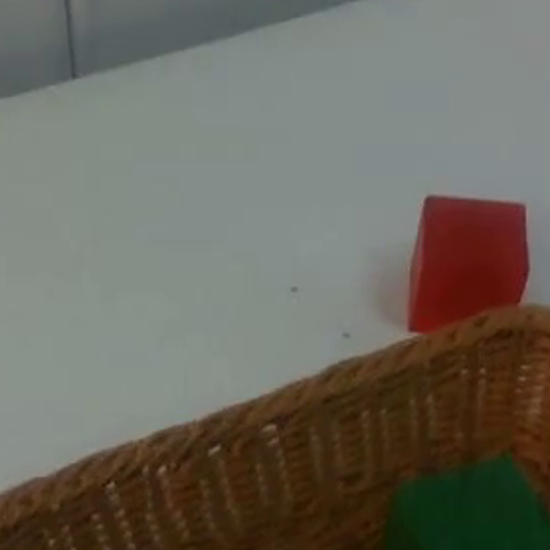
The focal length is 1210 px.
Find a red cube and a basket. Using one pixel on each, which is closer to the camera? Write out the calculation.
Red cube: at (469, 266), depth ≈ 56.2 cm
Basket: at (244, 511), depth ≈ 49.0 cm
Depths: 49.0 < 56.2
Closer: basket
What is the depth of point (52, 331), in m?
0.606
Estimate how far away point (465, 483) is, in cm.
45.6
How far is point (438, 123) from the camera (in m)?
0.727
